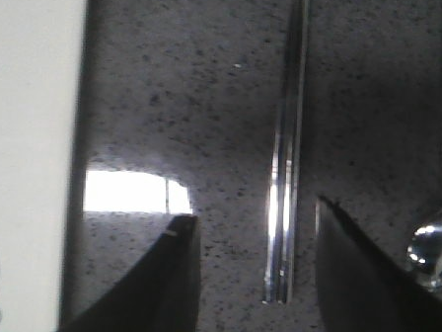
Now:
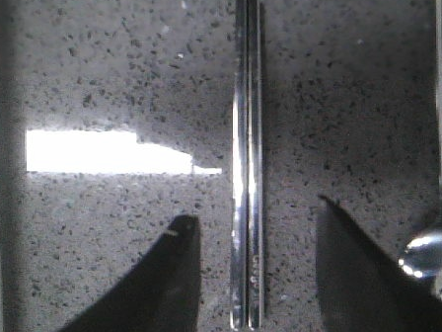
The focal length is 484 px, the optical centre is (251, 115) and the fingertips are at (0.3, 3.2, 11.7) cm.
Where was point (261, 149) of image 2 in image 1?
[298, 146]
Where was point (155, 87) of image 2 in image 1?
[213, 90]
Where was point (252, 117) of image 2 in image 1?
[292, 118]
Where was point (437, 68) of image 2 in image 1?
out of view
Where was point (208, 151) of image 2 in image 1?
[253, 147]
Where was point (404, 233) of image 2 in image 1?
[412, 222]
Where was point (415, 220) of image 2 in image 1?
[422, 211]
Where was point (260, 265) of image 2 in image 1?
[291, 247]
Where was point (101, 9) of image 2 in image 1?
[174, 23]
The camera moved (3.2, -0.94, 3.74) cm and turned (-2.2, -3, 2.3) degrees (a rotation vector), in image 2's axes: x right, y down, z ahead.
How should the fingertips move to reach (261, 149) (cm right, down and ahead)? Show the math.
In image 1: (298, 146)
Lens distortion: small
Corrected for the turn = (298, 146) rotated by (2.2, 3, -2.3) degrees = (324, 125)
Shift in x = 324 - 261 = 63 px
Pixels from centre = 324 - 251 = 73 px
Depth = (focal length * move right - pixels from centre * move ahead) / shift = (484 * 3.2 - 73 * 3.74) / 63 = (1548.8 - 273.02) / 63 = 1275.78 / 63 = 20.3 cm
Right of the camera = (x - centre x) * depth / focal length = (261 - 251) * 20.3 / 484 = 0.4 cm
Down from the camera = (y - centre y) * depth / focal length = (149 - 115) * 20.3 / 484 = 1.4 cm
From the fingertips = (right, down, depth) - fingertips = (0.4, 1.4, 20.3) - (0.3, 3.2, 11.7) = (0.1, -1.8, 8.6) cm
If I closed now, would that point be between the fingertips? no
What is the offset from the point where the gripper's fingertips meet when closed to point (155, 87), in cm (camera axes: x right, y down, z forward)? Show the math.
In image 1: (213, 90)
Lens distortion: small
Corrected for the turn = (213, 90) rotated by (2.2, 3, -2.3) degrees = (237, 72)
Shift in x = 237 - 155 = 82 px
Pixels from centre = 237 - 251 = -14 px
Depth = (focal length * move right - pixels from centre * move ahead) / shift = (484 * 3.2 - (-14) * 3.74) / 82 = (1548.8 - (-52.36)) / 82 = 1601.16 / 82 = 19.5 cm
Right of the camera = (x - centre x) * depth / focal length = (155 - 251) * 19.5 / 484 = -3.9 cm
Down from the camera = (y - centre y) * depth / focal length = (87 - 115) * 19.5 / 484 = -1.1 cm
From the fingertips = (right, down, depth) - fingertips = (-3.9, -1.1, 19.5) - (0.3, 3.2, 11.7) = (-4.2, -4.3, 7.8) cm
If I closed now, would that point be between the fingertips? no
